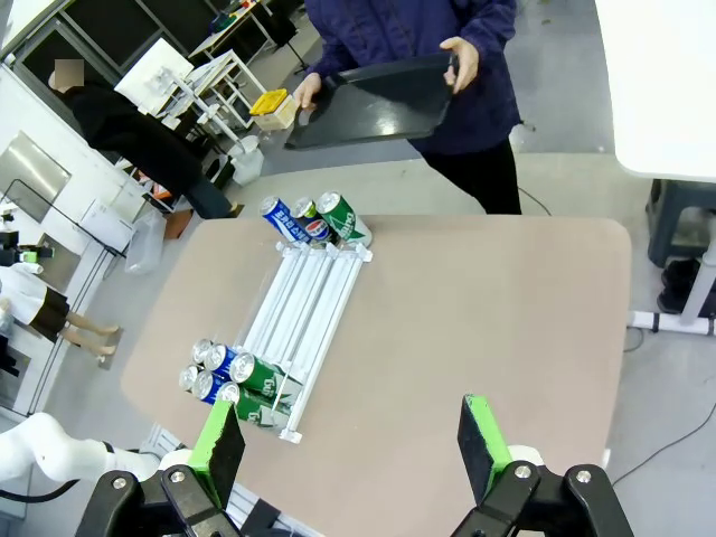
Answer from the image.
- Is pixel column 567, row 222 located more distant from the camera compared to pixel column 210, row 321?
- Nope
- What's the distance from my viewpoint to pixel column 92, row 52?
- 3.311 meters
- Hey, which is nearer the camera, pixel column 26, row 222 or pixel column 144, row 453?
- Pixel column 144, row 453
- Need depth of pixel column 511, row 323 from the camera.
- 0.583 meters
